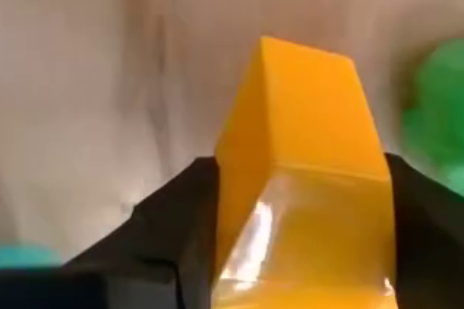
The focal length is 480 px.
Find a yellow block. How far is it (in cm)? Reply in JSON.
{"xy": [305, 257], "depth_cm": 8.2}
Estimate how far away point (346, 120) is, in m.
0.089
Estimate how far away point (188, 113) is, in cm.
12.8
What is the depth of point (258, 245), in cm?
8.1
